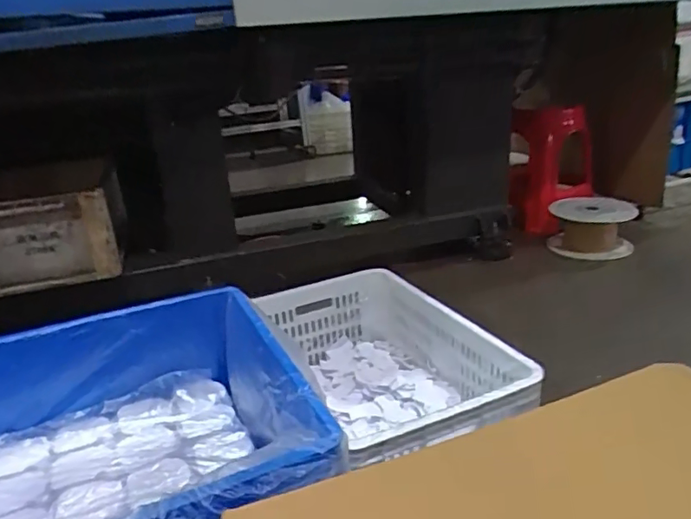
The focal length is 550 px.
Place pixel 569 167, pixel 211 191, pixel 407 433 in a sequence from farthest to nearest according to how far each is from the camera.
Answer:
pixel 211 191 → pixel 569 167 → pixel 407 433

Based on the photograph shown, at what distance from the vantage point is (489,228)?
1.771 metres

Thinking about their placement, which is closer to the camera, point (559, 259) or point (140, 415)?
point (140, 415)

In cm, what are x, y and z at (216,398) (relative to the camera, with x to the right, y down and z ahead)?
(-24.5, 26.4, 105.3)

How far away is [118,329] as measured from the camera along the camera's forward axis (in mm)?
1035

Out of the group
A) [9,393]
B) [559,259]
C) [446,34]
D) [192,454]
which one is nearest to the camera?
[192,454]

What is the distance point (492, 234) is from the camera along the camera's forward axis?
5.882 ft

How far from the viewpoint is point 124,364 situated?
1.052 m

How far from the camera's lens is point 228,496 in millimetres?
578

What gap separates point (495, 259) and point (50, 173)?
1.438m

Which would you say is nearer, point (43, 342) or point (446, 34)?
point (43, 342)

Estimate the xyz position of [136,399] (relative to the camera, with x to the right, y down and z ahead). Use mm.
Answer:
(-401, 268, 1062)

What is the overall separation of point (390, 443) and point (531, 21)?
0.952m

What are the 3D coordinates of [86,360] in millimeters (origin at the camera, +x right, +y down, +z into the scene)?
(-483, 188, 1031)

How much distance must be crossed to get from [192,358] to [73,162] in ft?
2.921

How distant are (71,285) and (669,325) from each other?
1.759 m

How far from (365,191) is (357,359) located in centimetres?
133.1

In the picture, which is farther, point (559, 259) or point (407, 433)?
point (559, 259)

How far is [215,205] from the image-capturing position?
233.4 centimetres

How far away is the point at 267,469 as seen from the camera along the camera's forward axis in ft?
1.970

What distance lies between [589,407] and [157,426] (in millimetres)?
720

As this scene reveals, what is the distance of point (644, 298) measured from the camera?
63.51 inches

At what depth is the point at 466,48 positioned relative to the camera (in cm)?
129.3
